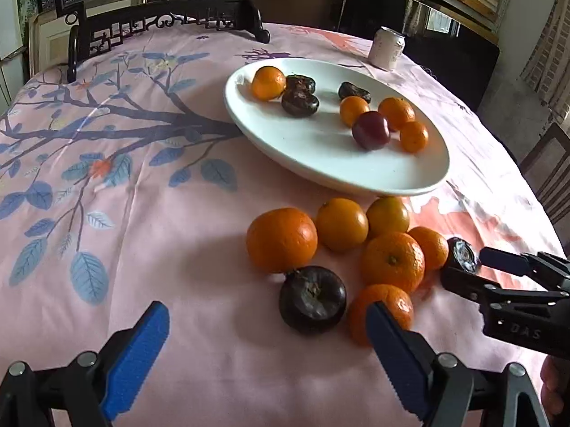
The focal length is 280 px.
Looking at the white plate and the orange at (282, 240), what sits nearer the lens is the orange.
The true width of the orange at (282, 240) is 1.7 in.
